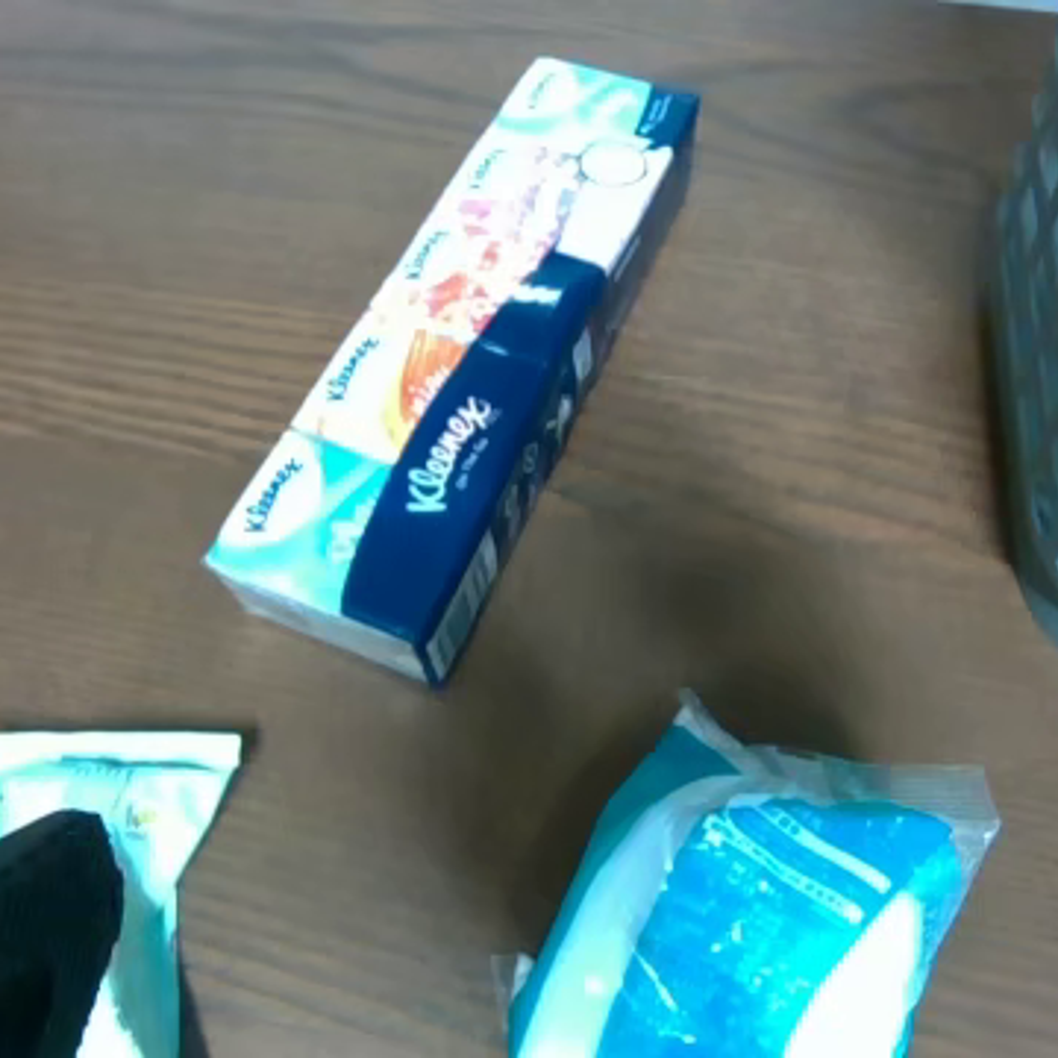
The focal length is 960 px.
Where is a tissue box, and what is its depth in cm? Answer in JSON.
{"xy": [374, 524], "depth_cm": 29.5}
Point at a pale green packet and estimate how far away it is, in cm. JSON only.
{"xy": [145, 777], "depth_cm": 28.4}
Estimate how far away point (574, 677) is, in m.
0.327
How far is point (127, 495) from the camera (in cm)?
36.1
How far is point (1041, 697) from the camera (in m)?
0.324
